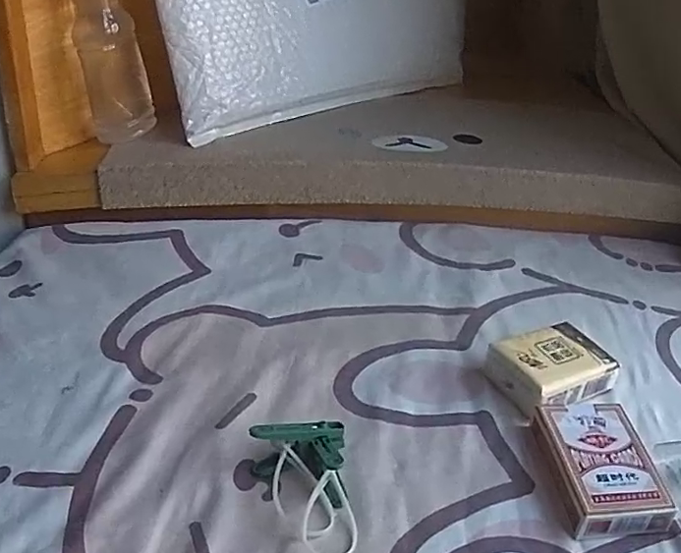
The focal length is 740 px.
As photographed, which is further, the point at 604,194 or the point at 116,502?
the point at 604,194

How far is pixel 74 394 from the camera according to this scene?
0.44m

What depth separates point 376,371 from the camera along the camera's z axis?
465 millimetres

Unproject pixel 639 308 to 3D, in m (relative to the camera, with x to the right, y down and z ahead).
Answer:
(0.243, 0.016, 0.566)

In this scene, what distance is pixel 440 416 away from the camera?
43.0 cm

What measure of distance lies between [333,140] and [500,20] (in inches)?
22.22

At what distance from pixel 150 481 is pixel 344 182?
0.34 m

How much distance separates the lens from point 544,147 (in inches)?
27.18

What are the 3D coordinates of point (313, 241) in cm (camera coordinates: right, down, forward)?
(-2.2, -3.0, 62.4)

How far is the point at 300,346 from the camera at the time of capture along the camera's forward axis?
0.49m

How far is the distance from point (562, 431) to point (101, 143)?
19.47 inches

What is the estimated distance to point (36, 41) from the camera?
607 millimetres

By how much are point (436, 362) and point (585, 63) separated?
667 mm

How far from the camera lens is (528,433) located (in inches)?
16.58

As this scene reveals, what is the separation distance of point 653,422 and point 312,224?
335 millimetres

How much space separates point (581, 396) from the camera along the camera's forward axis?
1.461ft

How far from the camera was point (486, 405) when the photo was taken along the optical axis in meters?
0.44

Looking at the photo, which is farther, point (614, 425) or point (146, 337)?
point (146, 337)

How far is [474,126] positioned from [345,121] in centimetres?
12.8

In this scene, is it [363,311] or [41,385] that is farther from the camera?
[363,311]

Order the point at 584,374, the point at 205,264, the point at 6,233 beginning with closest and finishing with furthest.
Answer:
the point at 584,374 < the point at 205,264 < the point at 6,233

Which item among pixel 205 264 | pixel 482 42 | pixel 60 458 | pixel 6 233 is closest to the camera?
pixel 60 458

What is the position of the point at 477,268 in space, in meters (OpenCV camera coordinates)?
(0.111, -0.009, 0.596)
